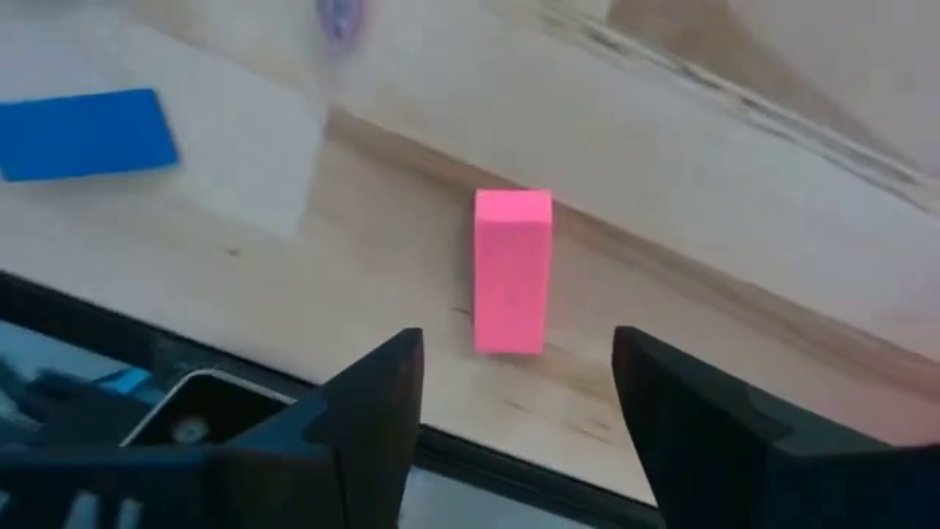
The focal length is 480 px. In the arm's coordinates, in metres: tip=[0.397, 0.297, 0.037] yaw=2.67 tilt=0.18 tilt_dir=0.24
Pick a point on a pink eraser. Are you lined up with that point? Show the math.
Pink eraser: pixel (513, 271)
Going straight down, the gripper lands at: (531, 282)
Error right in the picture ~ -0.005 m
Error up in the picture ~ 0.004 m
Picture right, in the arm's axes = (cos(yaw), sin(yaw)) = (cos(2.67), sin(2.67)) = (-0.891, 0.454)
Picture up, in the arm's axes = (-sin(yaw), cos(yaw)) = (-0.454, -0.891)
Move = error right * picture right + error up * picture up = -0.005 * (-0.891, 0.454) + 0.004 * (-0.454, -0.891) = (0.003, -0.006) m
Target = tip + move = (0.397, 0.297) + (0.003, -0.006) = (0.400, 0.291) m
Distance to move = sqrt(0.003**2 + (-0.006)**2) = 0.007 m
Lined up (within 0.02 m)? 0.007 < 0.02, so yes
